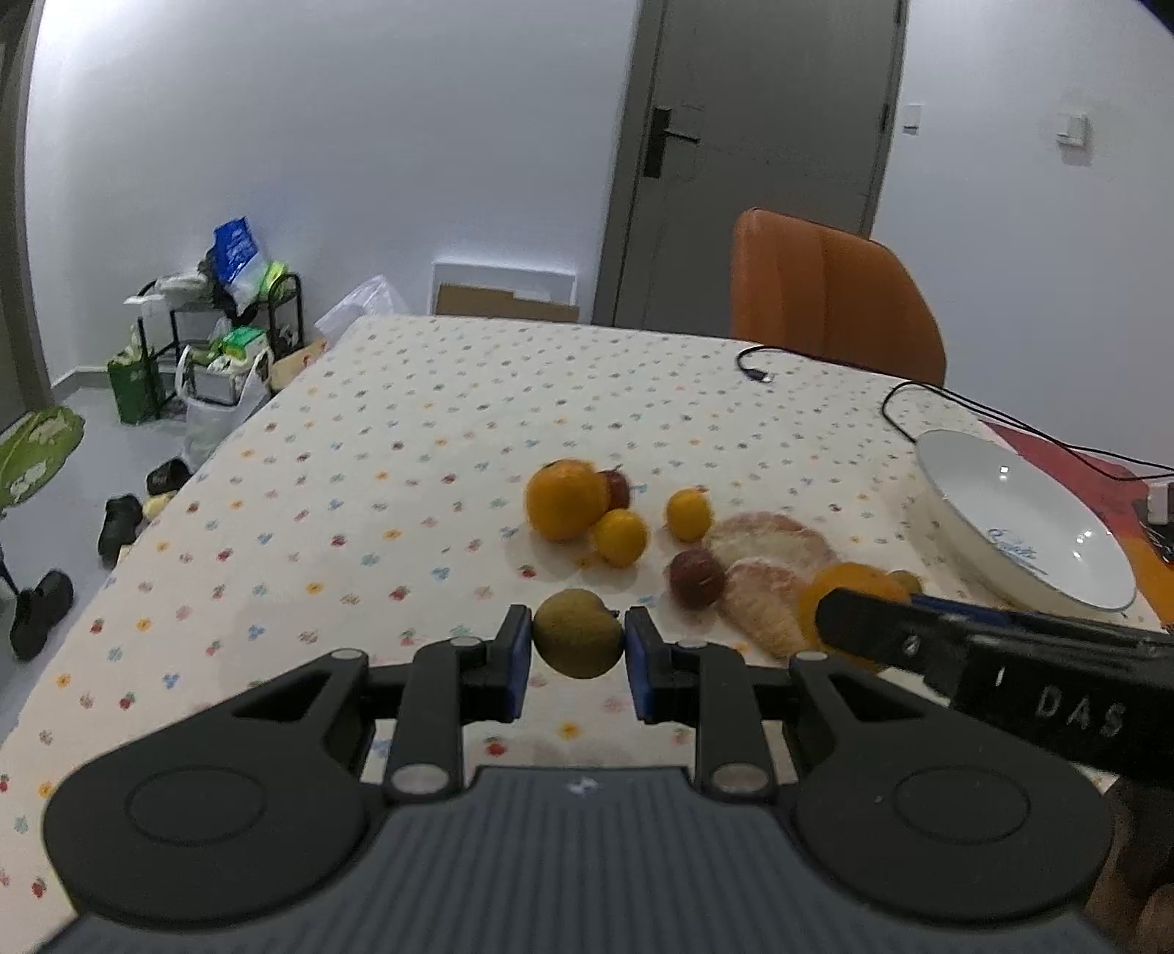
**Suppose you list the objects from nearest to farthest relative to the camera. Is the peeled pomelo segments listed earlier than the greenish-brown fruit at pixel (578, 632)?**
no

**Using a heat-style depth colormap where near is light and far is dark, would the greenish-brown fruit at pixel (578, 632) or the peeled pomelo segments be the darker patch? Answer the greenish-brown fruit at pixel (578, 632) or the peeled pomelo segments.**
the peeled pomelo segments

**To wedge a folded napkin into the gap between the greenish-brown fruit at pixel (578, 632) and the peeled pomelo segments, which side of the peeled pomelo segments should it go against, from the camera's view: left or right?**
left

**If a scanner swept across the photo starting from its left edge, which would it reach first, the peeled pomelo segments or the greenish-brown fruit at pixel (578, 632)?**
the greenish-brown fruit

